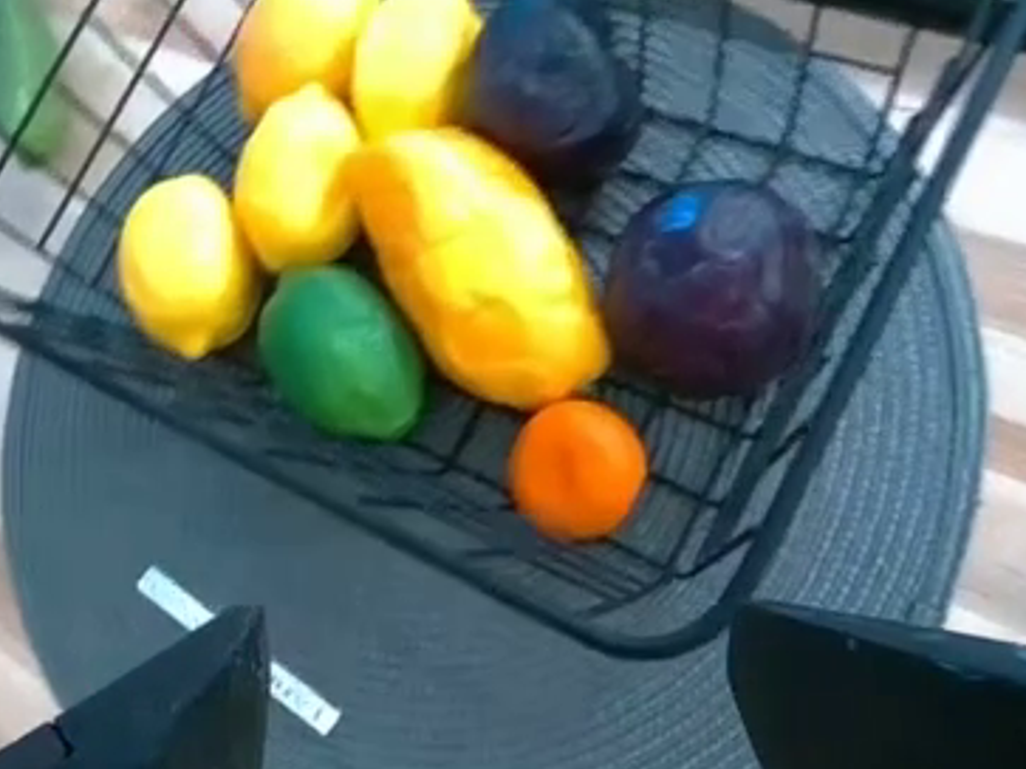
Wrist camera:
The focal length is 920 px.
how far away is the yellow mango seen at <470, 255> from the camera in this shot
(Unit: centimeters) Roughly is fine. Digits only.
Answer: 29
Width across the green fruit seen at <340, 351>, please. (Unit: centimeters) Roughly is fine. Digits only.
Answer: 6
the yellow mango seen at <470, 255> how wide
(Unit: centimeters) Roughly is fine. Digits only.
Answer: 6
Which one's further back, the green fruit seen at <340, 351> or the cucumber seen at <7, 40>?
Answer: cucumber
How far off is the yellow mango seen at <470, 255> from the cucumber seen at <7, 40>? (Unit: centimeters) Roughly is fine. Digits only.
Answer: 27
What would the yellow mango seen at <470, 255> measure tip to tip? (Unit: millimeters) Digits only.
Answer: 106
